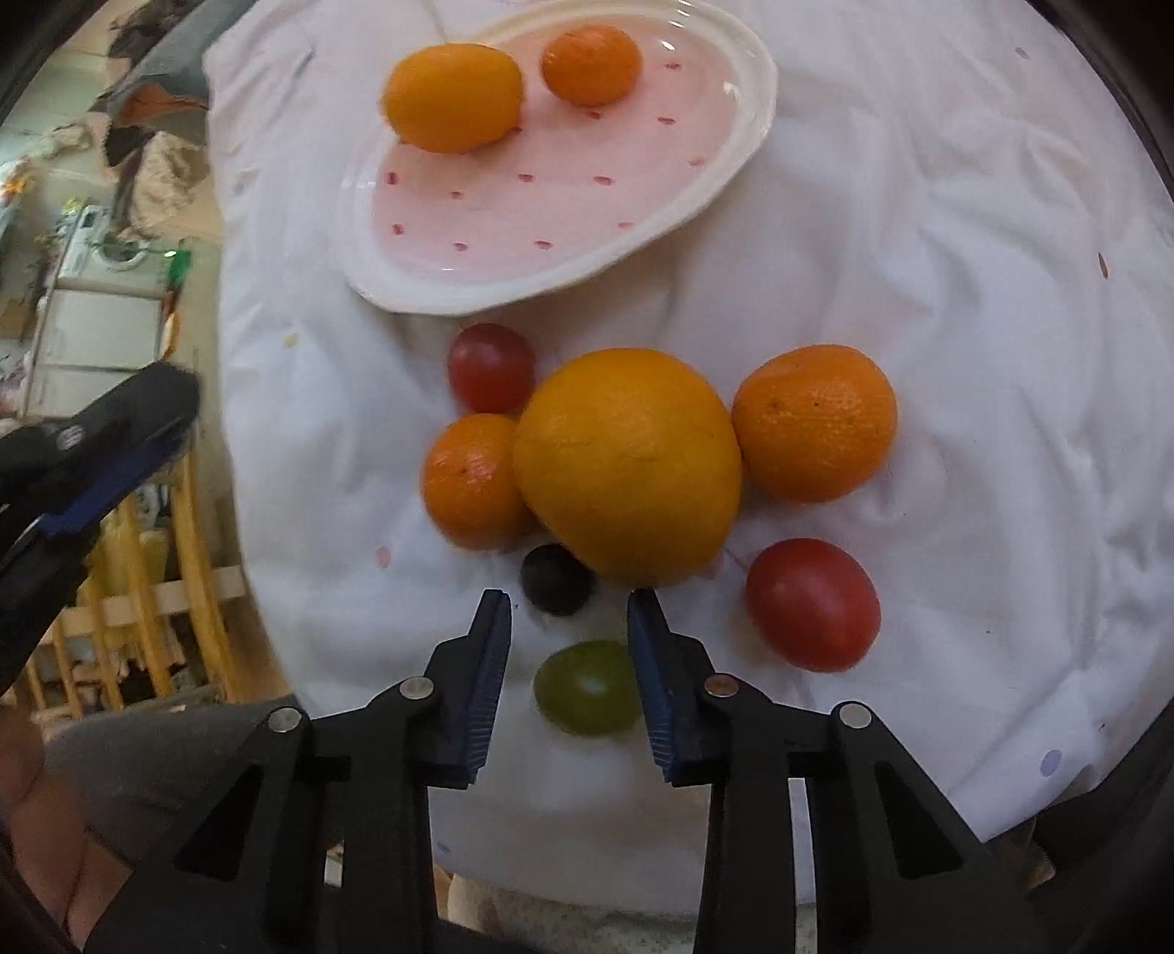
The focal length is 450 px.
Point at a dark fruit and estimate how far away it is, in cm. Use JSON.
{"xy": [556, 578], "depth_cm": 13.4}
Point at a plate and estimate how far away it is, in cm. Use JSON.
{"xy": [575, 202], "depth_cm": 15.0}
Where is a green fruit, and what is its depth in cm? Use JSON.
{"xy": [588, 688], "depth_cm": 11.6}
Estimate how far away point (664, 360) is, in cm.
10.5
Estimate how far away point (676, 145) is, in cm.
13.3
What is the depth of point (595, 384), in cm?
10.0
